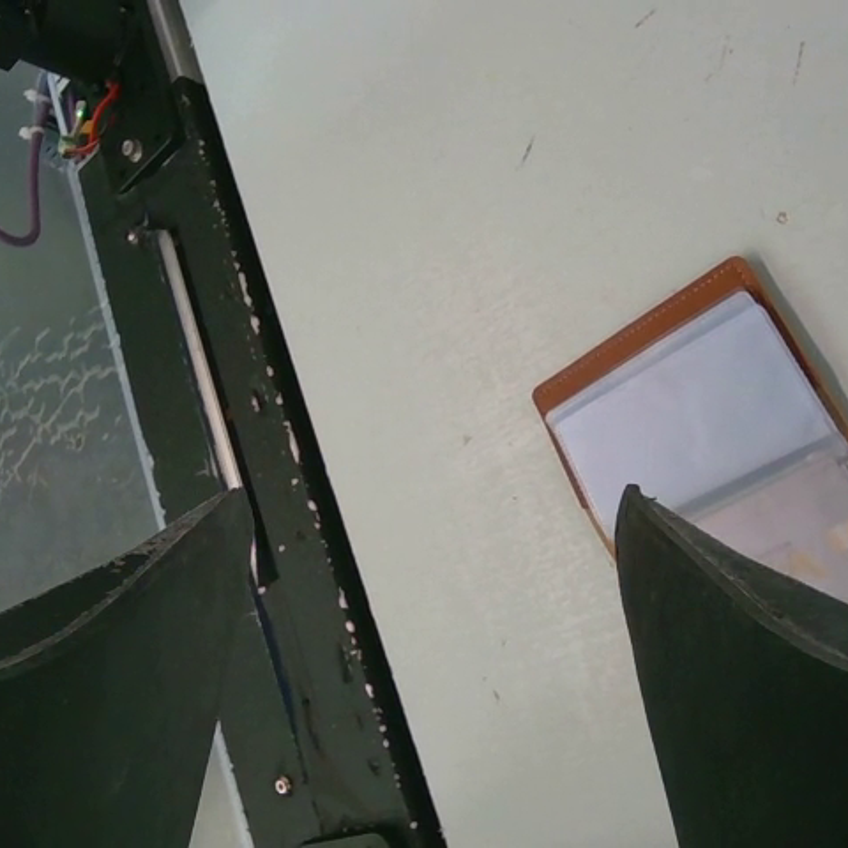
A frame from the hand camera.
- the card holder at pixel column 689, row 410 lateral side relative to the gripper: right
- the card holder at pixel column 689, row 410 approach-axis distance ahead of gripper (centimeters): 10.5
